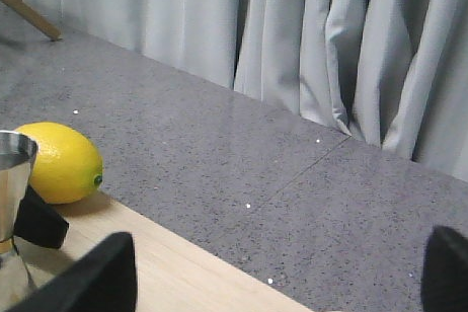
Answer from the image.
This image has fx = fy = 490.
lateral correction for the lemon (cm) = left by 16.6
gripper approach distance the lemon (cm) = 25.5
